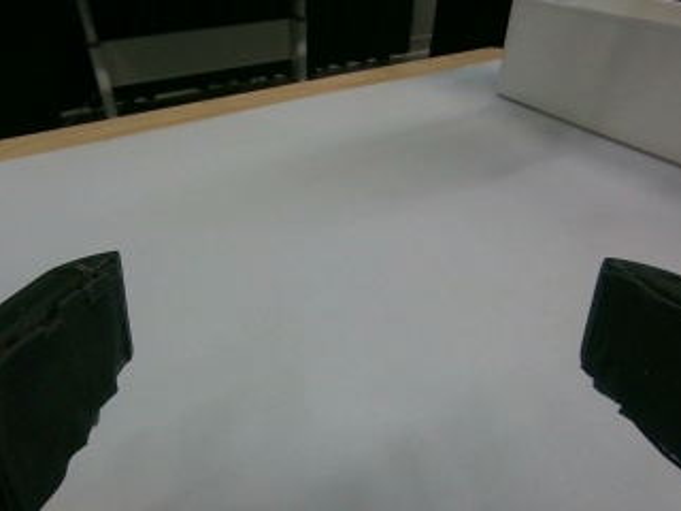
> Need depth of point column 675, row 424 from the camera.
Roughly 7.4 cm.
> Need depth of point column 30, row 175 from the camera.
Roughly 32.7 cm.
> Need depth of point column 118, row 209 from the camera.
Roughly 29.6 cm.
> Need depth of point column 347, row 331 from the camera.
Roughly 22.4 cm.
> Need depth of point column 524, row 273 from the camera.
Roughly 26.6 cm.
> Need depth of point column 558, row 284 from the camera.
Roughly 26.0 cm.
